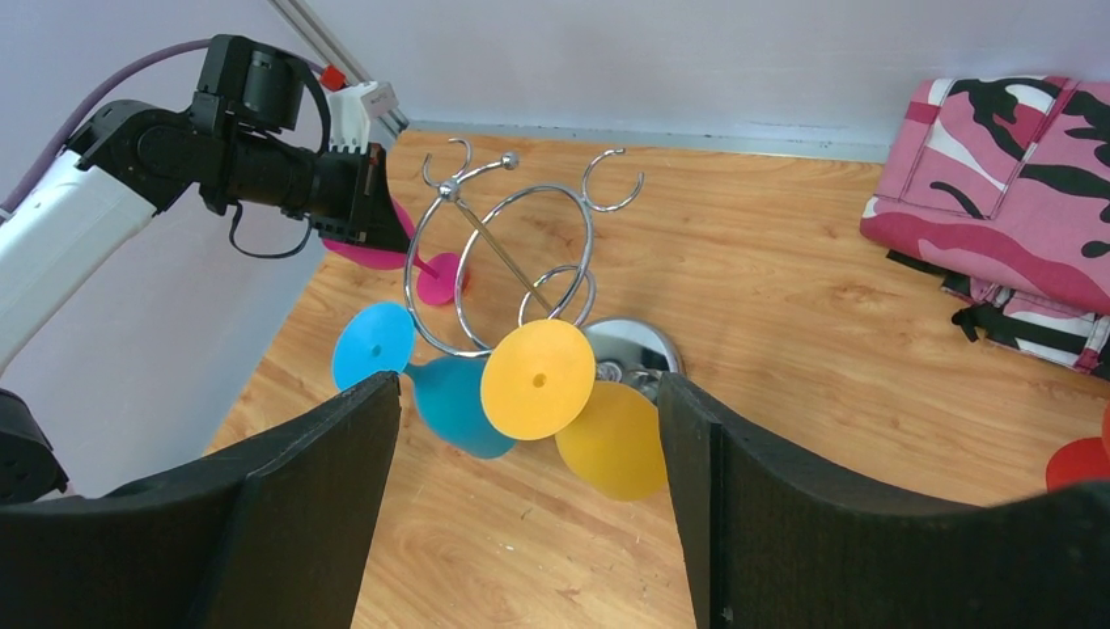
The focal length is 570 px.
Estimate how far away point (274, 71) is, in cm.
44.3
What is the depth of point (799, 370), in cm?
50.6
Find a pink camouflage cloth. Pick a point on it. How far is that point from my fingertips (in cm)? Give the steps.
Where the fingertips would meet: at (527, 385), depth ~ 14.9 cm
Pink camouflage cloth: at (988, 206), depth ~ 43.9 cm
Ahead = object depth - fingertip depth = 43.9 - 14.9 = 29.0 cm
Right of the fingertips ~ 35.2 cm
Down from the fingertips ~ -10.2 cm
Total distance = sqrt(ahead**2 + right**2 + down**2) = sqrt(29.0**2 + 35.2**2 + (-10.2)**2) = 46.7 cm
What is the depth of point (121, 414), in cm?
75.9
